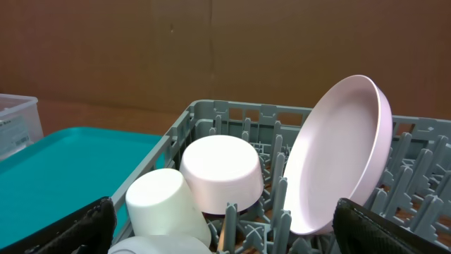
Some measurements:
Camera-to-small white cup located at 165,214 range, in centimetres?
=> Close to 20.1 centimetres.
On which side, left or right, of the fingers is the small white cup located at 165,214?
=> Left, that's it.
